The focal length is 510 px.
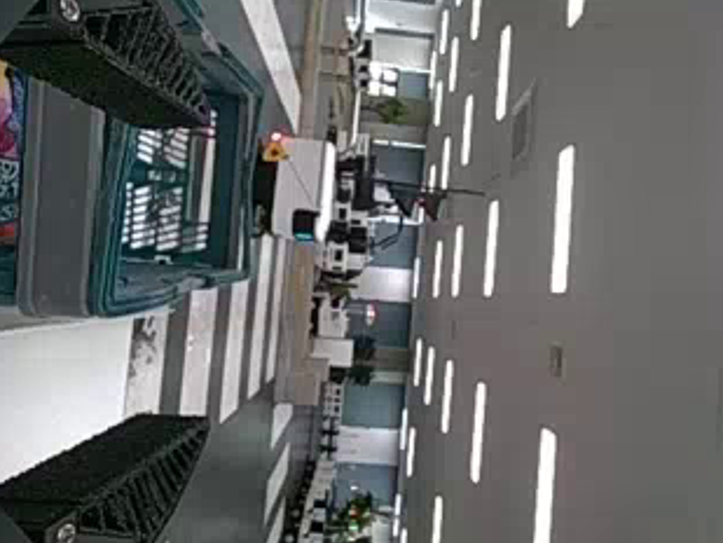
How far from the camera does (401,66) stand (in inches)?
519.60

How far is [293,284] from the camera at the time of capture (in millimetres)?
7046

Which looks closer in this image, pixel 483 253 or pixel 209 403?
pixel 209 403

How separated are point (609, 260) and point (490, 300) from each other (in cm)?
314.8

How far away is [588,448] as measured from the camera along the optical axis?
11.267ft

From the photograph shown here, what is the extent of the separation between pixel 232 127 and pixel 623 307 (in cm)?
321.9

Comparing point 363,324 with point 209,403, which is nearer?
point 209,403

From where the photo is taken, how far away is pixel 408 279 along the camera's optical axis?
44.234 feet

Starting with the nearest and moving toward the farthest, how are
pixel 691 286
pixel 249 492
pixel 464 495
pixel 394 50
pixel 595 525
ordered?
pixel 691 286
pixel 595 525
pixel 249 492
pixel 464 495
pixel 394 50

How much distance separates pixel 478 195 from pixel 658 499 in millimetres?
5351

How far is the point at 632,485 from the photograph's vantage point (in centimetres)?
284.5

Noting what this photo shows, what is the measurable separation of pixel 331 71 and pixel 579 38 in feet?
11.649

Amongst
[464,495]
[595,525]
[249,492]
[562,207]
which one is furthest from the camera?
[464,495]

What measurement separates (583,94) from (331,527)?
8.644 metres

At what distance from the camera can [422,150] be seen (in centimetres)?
1318.9

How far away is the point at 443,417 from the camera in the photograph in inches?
342.37

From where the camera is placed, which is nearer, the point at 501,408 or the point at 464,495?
the point at 501,408

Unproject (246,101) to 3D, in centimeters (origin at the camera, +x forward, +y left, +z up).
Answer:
(52.6, 11.5, 17.3)

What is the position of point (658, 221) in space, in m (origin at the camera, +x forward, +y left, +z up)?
(2.840, -1.742, 0.295)

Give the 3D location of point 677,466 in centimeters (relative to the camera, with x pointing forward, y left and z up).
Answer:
(244.8, -160.6, -99.6)

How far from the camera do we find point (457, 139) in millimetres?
9579

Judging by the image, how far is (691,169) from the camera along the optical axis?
2566 mm

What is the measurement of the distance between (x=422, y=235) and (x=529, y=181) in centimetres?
807.5
